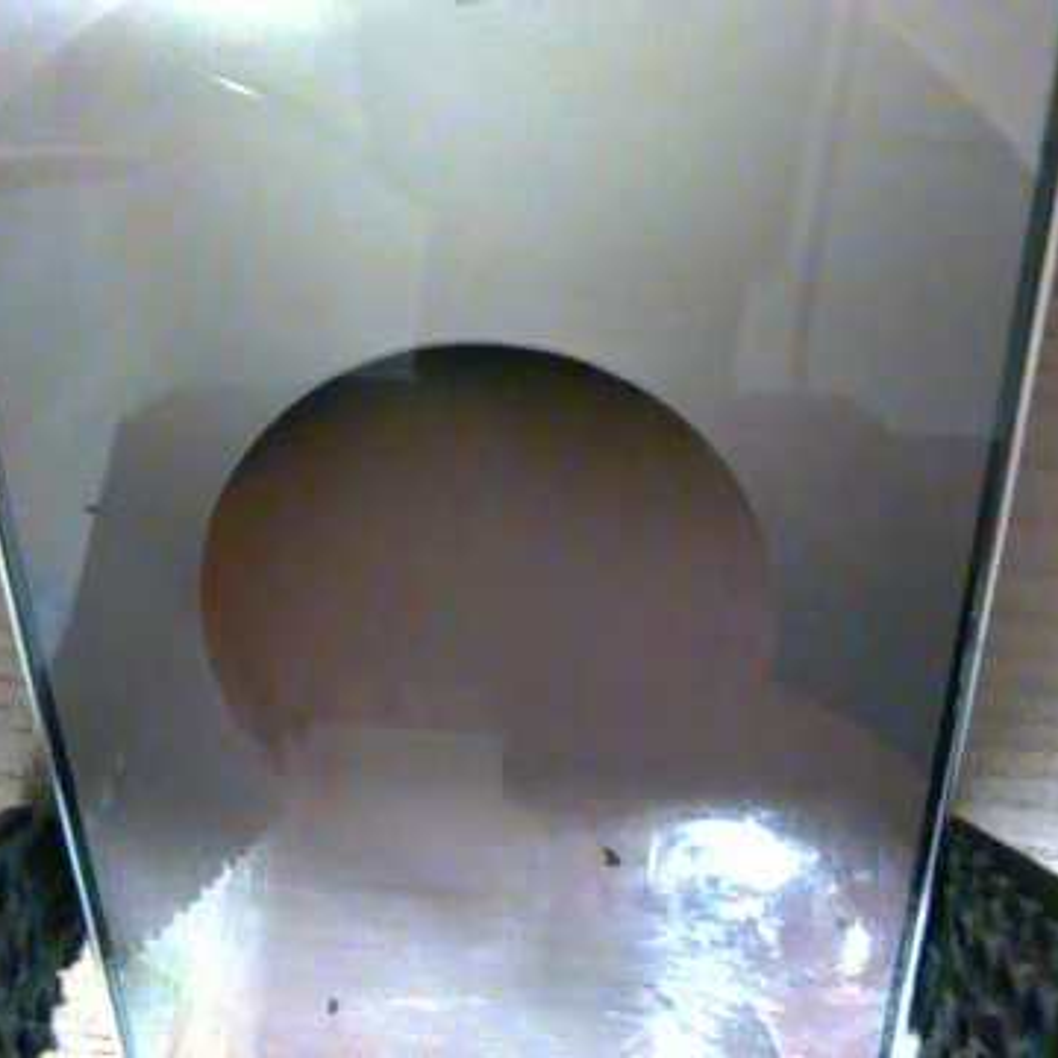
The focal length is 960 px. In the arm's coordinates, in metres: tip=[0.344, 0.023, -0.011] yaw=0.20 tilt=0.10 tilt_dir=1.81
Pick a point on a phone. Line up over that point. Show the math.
Phone: pixel (492, 310)
Where the gripper would land: (500, 867)
Offset right in the picture: about -0.001 m
Offset up in the picture: about 0.055 m
Picture right, in the arm's axes = (cos(yaw), sin(yaw)) = (cos(0.20), sin(0.20)) = (0.980, 0.199)
Picture up, in the arm's axes = (-sin(yaw), cos(yaw)) = (-0.199, 0.980)
Move = offset right * picture right + offset up * picture up = -0.001 * (0.980, 0.199) + 0.055 * (-0.199, 0.980) = (-0.012, 0.054) m
Goal = tip + move = (0.344, 0.023) + (-0.012, 0.054) = (0.332, 0.077) m
Length of the move = sqrt((-0.012)^2 + 0.054^2) = 0.055 m
Lined up already (within 0.02 m)? 0.055 >= 0.02, so no
